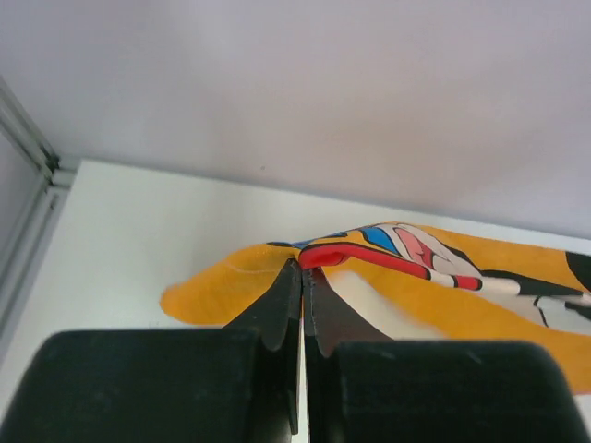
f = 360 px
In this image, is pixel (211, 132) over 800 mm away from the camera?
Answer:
No.
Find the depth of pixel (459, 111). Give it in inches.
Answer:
16.4 in.
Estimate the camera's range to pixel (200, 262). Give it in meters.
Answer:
0.524 m.
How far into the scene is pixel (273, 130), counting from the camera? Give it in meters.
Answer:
0.477 m.
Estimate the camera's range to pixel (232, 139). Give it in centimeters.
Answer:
50.0 cm.
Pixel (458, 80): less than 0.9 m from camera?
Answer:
Yes.
